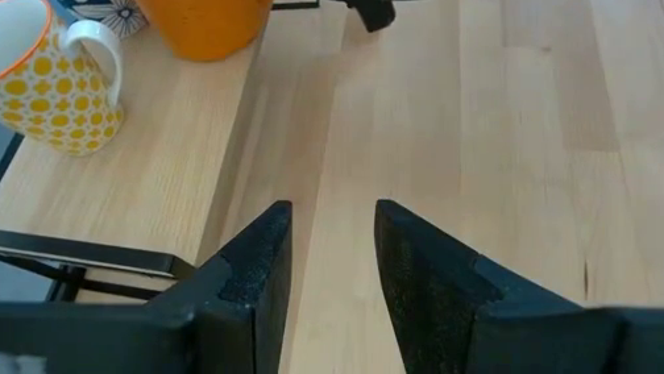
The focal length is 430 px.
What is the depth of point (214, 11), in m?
0.327
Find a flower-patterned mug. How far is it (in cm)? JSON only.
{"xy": [15, 65], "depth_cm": 25.9}
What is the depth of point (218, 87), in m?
0.356
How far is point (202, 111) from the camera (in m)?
0.346
